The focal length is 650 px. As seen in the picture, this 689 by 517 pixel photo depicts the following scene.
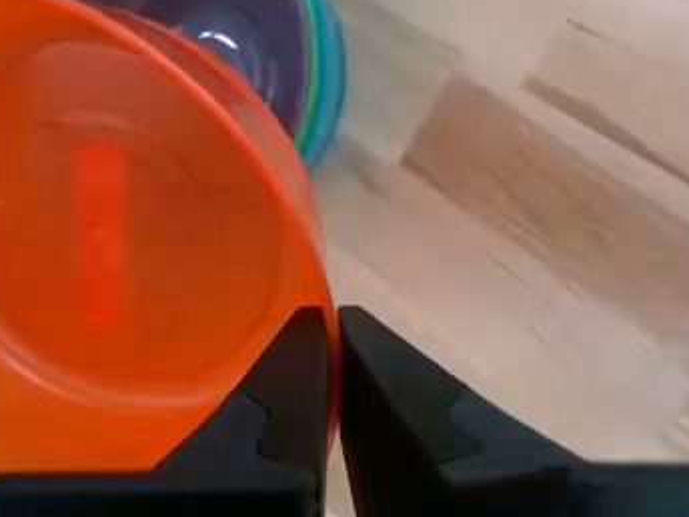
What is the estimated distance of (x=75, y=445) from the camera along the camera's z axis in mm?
136

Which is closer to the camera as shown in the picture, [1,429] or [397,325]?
[1,429]

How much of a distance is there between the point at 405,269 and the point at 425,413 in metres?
0.17

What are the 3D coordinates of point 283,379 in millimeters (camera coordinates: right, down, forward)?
(-7, 14, 78)

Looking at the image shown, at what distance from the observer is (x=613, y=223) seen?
0.22 m

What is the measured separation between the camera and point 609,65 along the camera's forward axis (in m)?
0.21

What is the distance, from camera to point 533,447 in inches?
2.53

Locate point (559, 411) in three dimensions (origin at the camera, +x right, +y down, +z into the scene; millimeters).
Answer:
(73, 52, 235)

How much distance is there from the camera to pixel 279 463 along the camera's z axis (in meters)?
0.06

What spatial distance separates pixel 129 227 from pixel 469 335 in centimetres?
14.5

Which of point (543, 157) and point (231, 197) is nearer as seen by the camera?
point (231, 197)

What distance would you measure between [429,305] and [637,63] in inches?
4.12

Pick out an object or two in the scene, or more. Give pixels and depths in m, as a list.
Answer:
- purple plastic bowl (193, 3): 0.239 m
- glossy orange round plastic bowl (5, 223): 0.134 m

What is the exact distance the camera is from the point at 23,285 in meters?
0.14

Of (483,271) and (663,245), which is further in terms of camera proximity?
(483,271)

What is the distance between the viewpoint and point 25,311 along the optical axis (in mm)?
140

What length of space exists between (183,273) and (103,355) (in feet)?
0.09

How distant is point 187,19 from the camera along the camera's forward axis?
241mm
